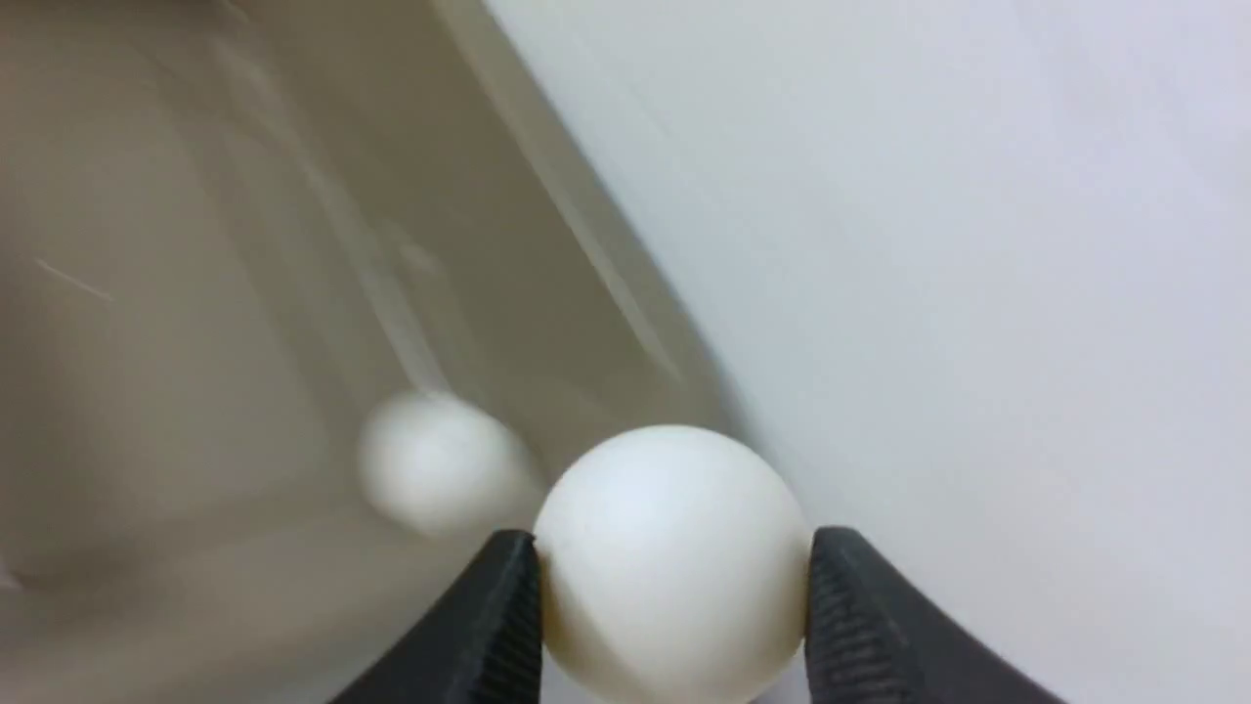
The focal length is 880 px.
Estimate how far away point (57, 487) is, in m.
0.243
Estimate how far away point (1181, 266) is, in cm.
15.9
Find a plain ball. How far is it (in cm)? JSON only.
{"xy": [670, 529], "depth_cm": 11.0}
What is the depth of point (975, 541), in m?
0.216
